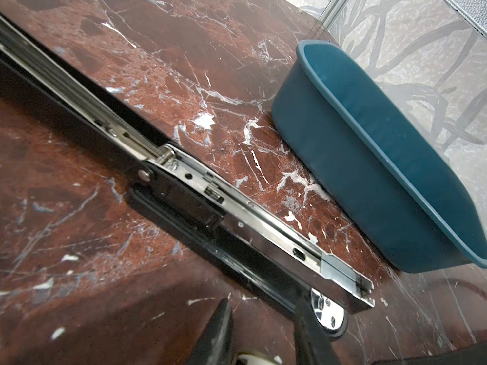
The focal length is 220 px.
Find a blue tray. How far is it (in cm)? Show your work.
Pixel: (363, 150)
Endpoints: (290, 69), (463, 264)
Size in the image = √((463 - 290)² + (264 - 69)²) = 261 px
Real size ≈ 20.4 cm
Depth = focal length · real size / size in the image = 220 · 20.4 / 261 = 17.2 cm
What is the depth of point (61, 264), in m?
0.090
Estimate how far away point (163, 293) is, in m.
0.105
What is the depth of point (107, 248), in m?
0.102
